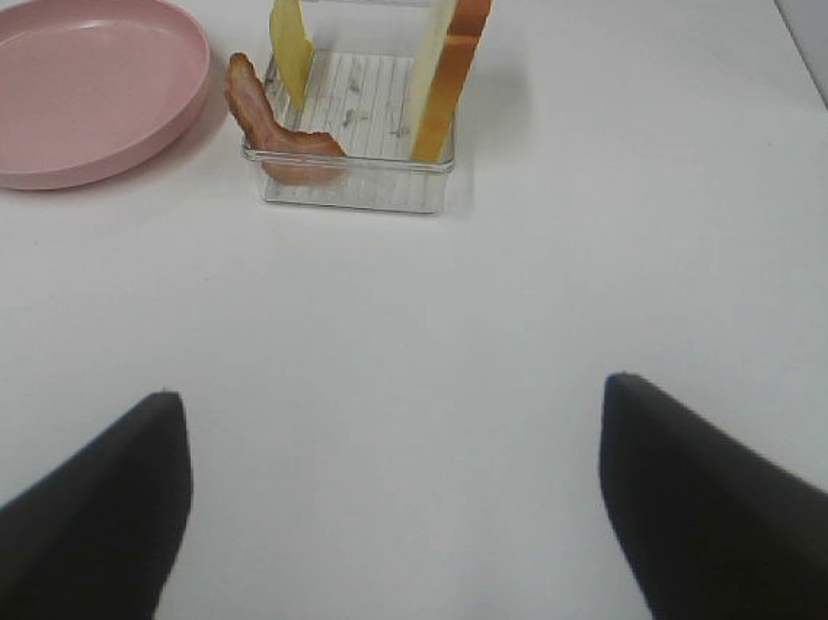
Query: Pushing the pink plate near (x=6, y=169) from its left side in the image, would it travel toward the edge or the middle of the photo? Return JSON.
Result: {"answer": "the middle"}
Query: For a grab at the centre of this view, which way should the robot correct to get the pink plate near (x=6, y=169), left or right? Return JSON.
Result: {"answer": "left"}
